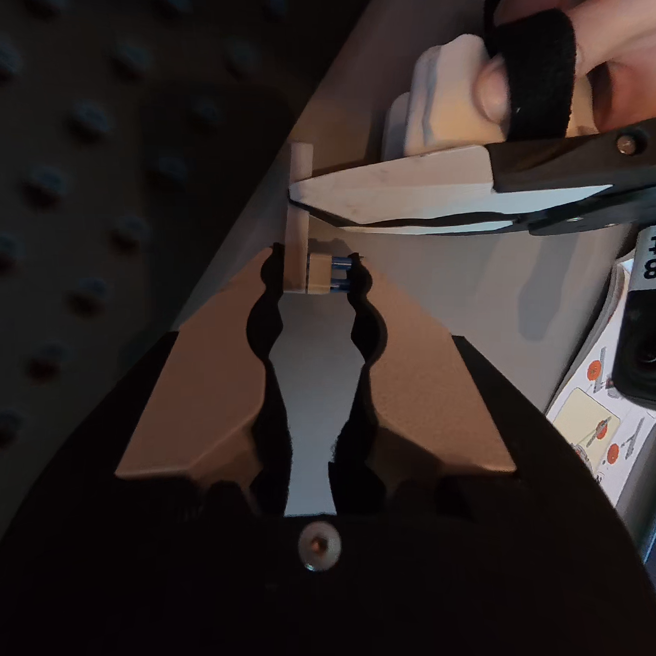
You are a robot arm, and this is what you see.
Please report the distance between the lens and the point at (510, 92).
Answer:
0.106 metres
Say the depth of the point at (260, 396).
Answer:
0.079 metres
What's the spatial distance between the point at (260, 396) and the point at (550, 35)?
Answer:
0.127 metres
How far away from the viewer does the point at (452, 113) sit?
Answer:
0.112 metres
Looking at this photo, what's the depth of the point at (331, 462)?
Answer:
0.186 metres
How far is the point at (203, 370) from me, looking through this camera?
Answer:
0.085 metres
